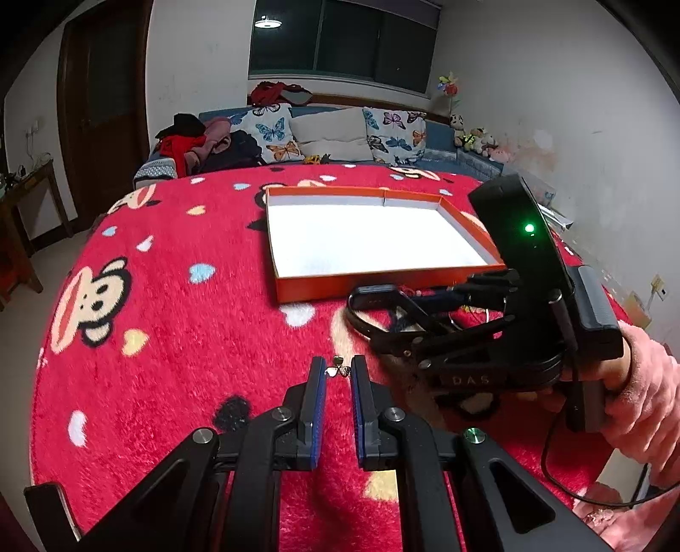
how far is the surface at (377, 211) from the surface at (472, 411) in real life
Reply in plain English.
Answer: Just about 12.3 inches.
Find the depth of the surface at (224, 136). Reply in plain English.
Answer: 48.4 inches from the camera.
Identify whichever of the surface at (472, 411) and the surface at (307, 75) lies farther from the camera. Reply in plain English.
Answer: The surface at (307, 75) is farther.
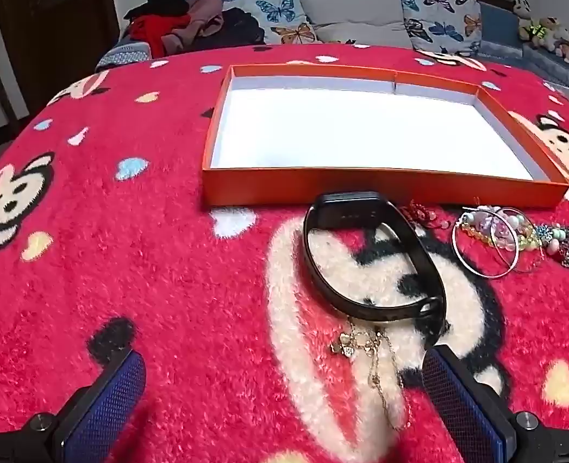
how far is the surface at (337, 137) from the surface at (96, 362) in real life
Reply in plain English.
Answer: Just about 9.7 inches.
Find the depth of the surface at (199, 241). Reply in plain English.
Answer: 8.0 inches from the camera.
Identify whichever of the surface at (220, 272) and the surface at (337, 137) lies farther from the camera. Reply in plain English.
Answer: The surface at (337, 137) is farther.
